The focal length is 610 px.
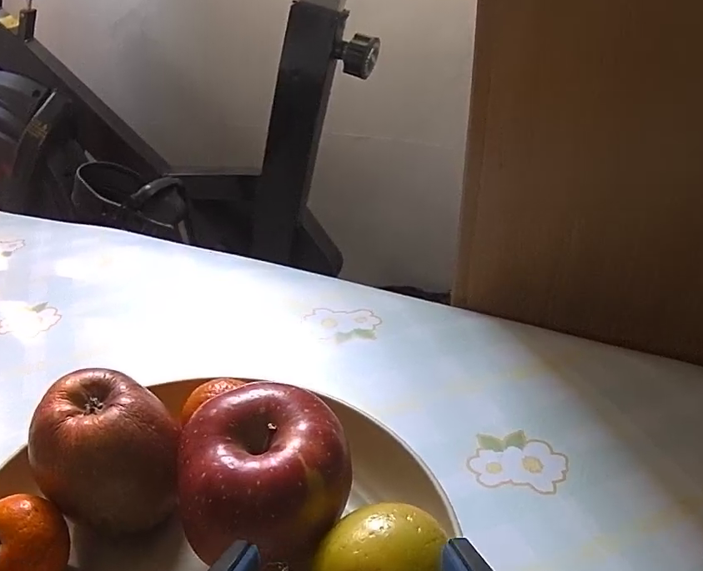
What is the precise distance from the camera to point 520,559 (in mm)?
216

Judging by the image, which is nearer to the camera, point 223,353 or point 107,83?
point 223,353

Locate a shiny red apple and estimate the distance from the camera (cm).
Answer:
[263, 467], 18.2 cm

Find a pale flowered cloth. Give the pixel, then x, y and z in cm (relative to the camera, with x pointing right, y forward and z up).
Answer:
(672, 458), at (15.4, 26.1, -7.7)

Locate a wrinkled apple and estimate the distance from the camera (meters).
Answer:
[101, 450], 0.197 meters

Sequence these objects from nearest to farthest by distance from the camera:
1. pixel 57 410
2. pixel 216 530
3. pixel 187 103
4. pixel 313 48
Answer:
pixel 216 530
pixel 57 410
pixel 313 48
pixel 187 103

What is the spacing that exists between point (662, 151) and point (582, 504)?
0.613 feet

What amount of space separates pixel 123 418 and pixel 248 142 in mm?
923

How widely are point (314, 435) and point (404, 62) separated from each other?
33.08 inches

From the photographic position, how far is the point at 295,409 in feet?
0.656

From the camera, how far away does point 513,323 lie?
367 mm

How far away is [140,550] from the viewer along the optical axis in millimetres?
214

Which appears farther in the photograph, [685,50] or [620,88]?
[620,88]

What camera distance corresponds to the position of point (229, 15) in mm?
975

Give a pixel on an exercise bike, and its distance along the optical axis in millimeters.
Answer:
[292,130], 731 millimeters

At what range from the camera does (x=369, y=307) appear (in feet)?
1.222

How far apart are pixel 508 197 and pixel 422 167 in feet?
2.184

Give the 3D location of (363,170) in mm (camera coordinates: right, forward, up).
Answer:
(19, 1045, 196)

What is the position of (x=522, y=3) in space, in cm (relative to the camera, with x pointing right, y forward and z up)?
(8.6, 29.3, 15.0)

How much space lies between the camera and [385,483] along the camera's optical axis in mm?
228

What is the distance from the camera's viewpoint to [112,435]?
0.654 feet
